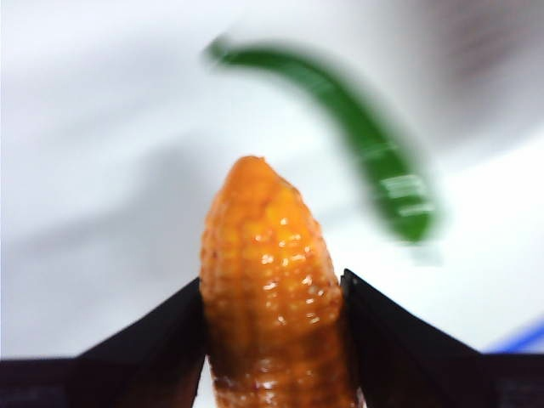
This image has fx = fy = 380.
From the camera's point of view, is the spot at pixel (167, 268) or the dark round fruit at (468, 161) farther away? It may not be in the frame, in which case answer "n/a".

n/a

From the camera's viewpoint, is the spot at pixel (375, 351) closer in than the spot at pixel (17, 207)?

yes

How far is the corn at (274, 297) from me, looking through this camera, in cm? It may not be in the frame, in which case answer "n/a".

9.5 centimetres

